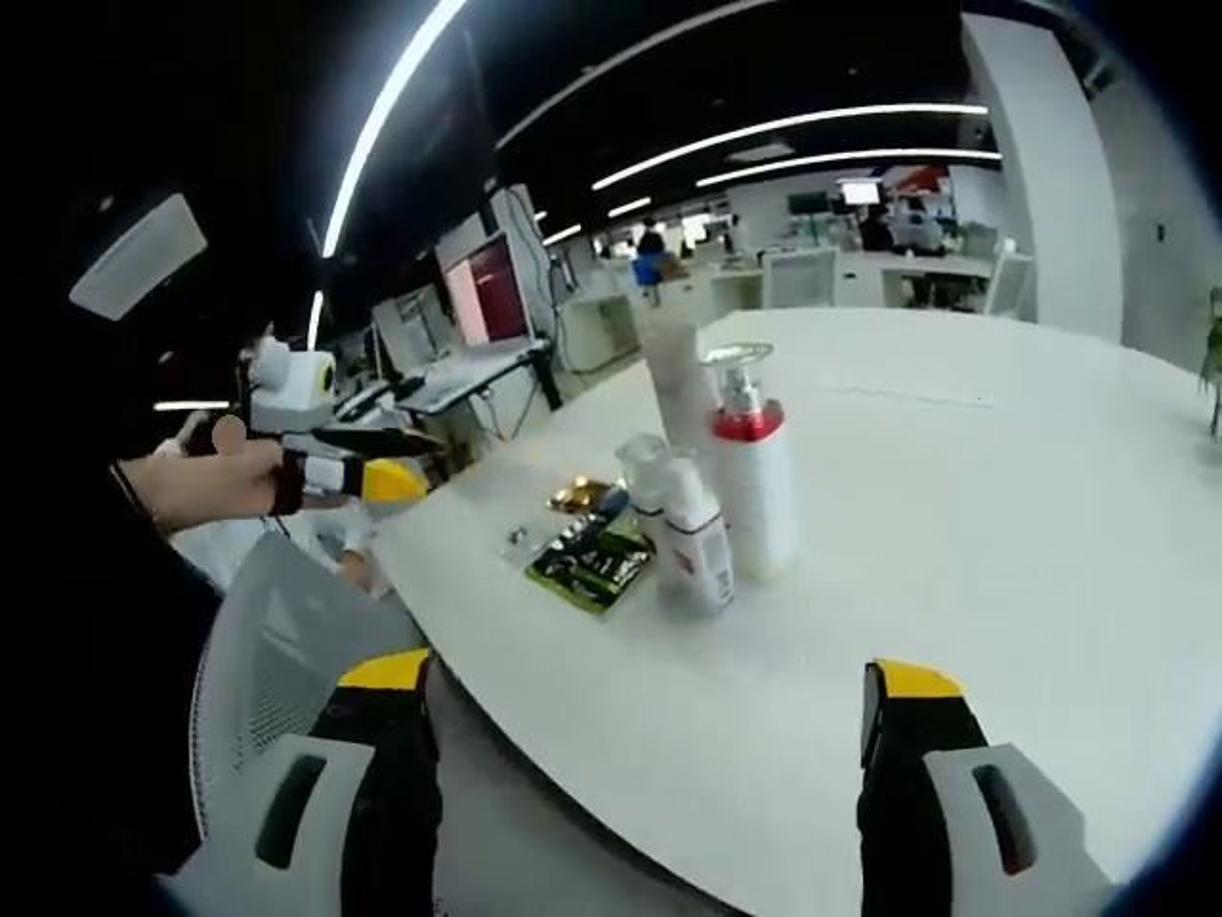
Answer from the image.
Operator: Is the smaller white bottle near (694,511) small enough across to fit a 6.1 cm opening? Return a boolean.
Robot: true
